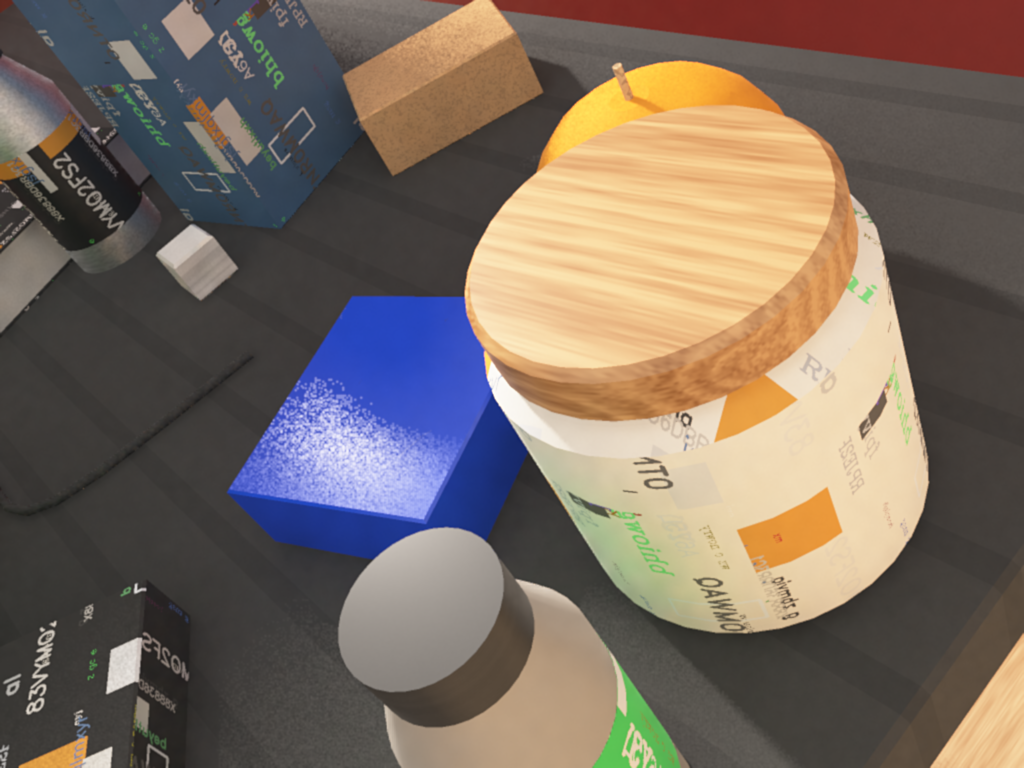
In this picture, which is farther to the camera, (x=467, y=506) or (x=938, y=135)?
(x=938, y=135)

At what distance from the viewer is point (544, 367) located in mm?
195

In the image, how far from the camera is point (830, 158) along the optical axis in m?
0.201

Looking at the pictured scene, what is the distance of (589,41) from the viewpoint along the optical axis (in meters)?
0.465

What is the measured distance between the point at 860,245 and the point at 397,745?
0.421 ft

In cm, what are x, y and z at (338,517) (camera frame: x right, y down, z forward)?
(-4.9, 3.8, 29.5)

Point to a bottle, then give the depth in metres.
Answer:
(489, 666), 0.164 metres

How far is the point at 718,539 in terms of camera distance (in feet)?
0.704

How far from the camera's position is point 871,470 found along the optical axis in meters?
0.216

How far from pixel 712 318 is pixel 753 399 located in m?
0.018

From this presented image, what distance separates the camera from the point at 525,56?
0.438 metres

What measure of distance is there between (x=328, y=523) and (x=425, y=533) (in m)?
0.128

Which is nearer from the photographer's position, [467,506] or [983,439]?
[983,439]

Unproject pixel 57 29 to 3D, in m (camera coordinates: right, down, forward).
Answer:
(-0.185, -0.144, 0.427)

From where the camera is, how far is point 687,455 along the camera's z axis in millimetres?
195

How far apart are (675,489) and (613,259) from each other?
0.047m

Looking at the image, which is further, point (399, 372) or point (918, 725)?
point (399, 372)

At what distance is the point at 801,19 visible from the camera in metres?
0.603
